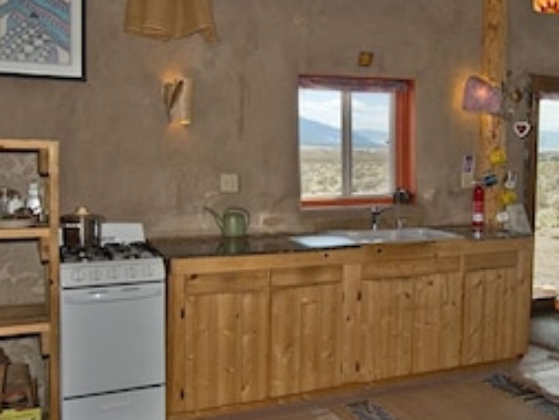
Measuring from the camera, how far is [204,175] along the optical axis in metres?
4.21

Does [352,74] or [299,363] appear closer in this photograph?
[299,363]

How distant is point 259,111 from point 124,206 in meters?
1.04

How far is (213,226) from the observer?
167 inches

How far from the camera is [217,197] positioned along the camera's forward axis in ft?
14.0

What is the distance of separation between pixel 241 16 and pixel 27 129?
4.79 ft

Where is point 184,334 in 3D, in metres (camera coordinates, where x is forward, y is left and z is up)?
(3.58, 0.49, -0.66)

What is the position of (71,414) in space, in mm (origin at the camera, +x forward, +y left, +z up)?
(3368, 1003, -995)

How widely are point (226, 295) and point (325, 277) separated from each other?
1.96ft

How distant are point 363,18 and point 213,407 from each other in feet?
8.89

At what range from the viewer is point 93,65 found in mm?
3899

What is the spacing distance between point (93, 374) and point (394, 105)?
2.79 metres

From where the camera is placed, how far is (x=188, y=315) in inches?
140

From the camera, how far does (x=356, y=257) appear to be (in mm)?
3888

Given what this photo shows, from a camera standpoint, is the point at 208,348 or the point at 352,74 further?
the point at 352,74

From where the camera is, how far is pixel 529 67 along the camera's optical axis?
5.43 metres

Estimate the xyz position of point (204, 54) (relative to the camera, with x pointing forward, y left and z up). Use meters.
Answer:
(4.13, 0.46, 0.97)

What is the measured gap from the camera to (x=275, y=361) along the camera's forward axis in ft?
12.4

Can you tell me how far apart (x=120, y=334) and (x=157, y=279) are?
32cm

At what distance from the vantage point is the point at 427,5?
470 centimetres

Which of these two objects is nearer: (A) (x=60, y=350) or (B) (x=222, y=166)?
(A) (x=60, y=350)
